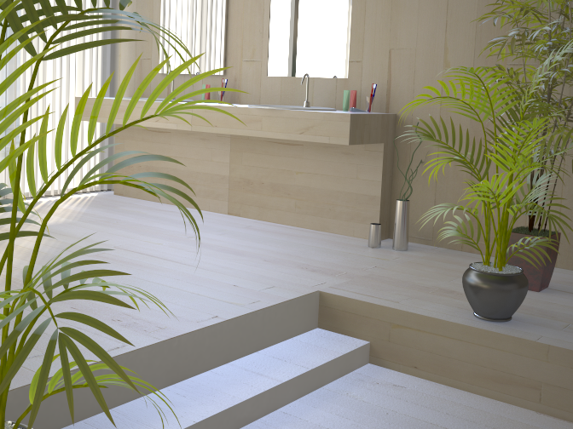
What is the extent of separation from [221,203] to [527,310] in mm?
2597

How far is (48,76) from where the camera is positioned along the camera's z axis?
5464 mm

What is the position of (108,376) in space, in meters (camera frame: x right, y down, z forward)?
(-0.30, 0.27, 1.27)

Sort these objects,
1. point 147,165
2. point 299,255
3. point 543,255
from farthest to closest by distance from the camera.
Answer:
1. point 147,165
2. point 299,255
3. point 543,255

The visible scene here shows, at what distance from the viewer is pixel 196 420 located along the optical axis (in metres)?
2.44

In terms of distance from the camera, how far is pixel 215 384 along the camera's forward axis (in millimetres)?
2731

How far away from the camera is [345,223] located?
4.73 meters

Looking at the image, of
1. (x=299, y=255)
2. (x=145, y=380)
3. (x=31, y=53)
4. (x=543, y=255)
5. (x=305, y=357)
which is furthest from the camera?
(x=299, y=255)

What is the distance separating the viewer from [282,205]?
501 centimetres

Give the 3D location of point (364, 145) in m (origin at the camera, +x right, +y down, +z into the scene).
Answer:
(0.48, -0.42, 4.59)

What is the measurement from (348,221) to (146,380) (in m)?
2.35

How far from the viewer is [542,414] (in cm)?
286

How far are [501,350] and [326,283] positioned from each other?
0.91m

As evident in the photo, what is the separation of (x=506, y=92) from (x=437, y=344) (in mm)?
1036

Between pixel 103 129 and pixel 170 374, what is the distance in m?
3.64

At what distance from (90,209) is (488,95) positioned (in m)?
3.21

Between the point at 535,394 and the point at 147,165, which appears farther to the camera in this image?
the point at 147,165

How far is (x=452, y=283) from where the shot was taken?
12.0ft

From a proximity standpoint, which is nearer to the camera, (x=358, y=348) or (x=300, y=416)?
(x=300, y=416)

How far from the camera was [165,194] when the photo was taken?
4.02 ft

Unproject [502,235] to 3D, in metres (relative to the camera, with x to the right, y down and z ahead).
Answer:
(0.86, 0.08, 3.03)

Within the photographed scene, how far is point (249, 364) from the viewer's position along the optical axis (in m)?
2.94
